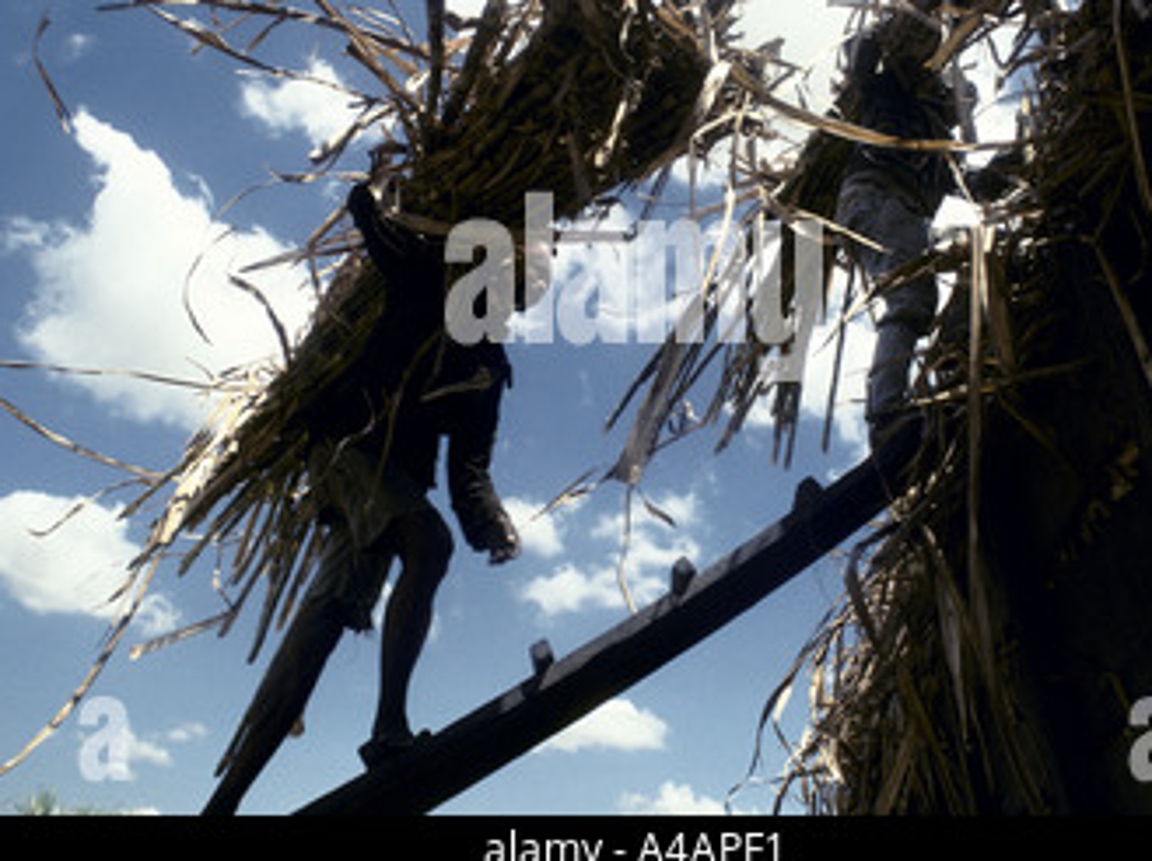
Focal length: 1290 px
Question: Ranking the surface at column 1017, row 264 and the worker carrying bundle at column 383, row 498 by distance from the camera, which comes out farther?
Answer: The worker carrying bundle at column 383, row 498

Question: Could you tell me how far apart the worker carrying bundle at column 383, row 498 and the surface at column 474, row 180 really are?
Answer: 0.90 m

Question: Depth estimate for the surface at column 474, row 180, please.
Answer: 3.52 m

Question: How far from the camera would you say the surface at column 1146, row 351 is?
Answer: 2.08 m

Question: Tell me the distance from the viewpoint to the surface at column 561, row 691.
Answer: 2.72 m

